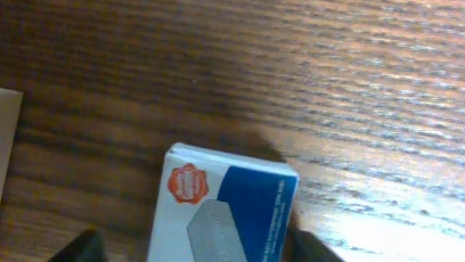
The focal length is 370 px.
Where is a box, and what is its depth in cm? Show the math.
Pixel: (226, 191)
Edge pixels: (152, 229), (280, 253)
Size in pixels = sqrt((280 - 152)**2 + (253 - 229)**2) = 130 px
Actual size ~ 3.0 cm
Depth = focal length * actual size / size in pixels = 370 * 3.0 / 130 = 8.5 cm
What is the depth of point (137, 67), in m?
0.099
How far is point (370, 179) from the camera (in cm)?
9.6
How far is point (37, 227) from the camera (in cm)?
10.5
